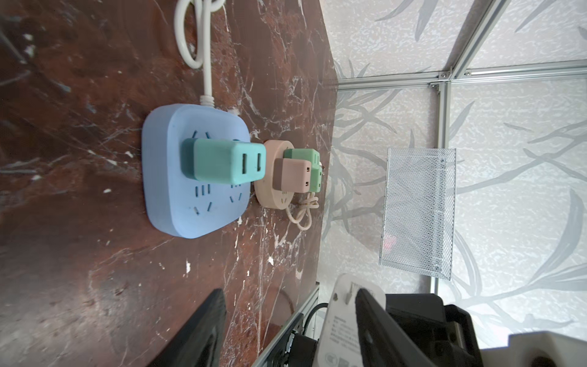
If the robot turned its wrist camera as little as possible so that the blue power strip just slipped out of view, would it turn right or left?
right

Does the blue power strip appear somewhere other than left of the photo's centre?
no

